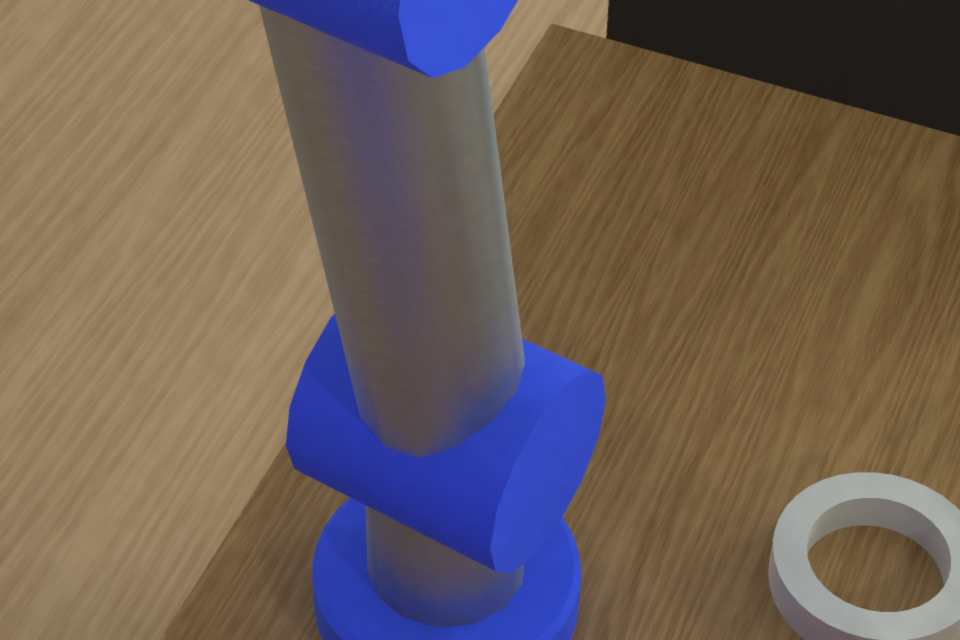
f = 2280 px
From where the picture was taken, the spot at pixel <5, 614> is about 2166 mm away.
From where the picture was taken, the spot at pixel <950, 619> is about 1174 mm away.
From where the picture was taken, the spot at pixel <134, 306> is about 2446 mm away.
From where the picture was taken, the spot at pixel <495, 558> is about 1061 mm away.
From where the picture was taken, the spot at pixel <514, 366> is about 1030 mm away.
